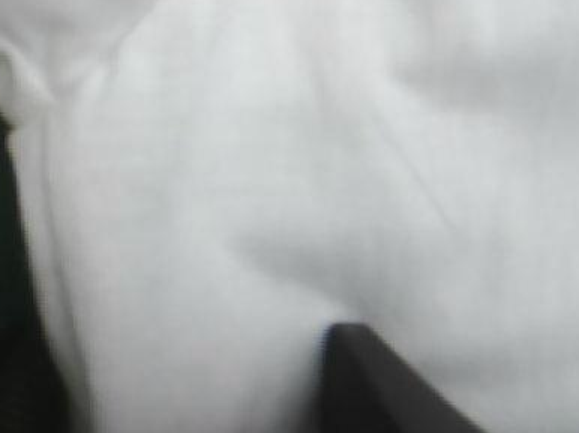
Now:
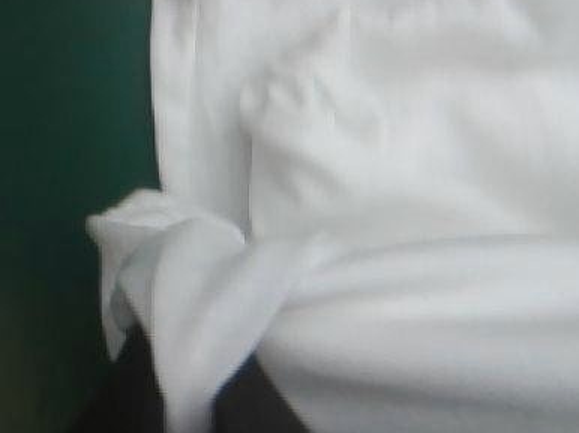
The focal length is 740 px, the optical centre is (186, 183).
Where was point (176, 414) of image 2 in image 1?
moved
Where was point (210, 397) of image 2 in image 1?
moved
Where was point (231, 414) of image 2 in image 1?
on the gripper
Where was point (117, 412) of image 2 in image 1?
on the gripper
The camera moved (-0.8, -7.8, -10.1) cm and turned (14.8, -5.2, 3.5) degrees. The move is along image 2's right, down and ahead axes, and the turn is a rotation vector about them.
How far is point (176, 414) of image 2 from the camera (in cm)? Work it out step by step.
In image 1: it moved, so can't triangulate
Estimated depth ≈ 9.3 cm
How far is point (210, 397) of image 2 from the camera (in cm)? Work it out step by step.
In image 1: it moved, so can't triangulate
Estimated depth ≈ 9.3 cm
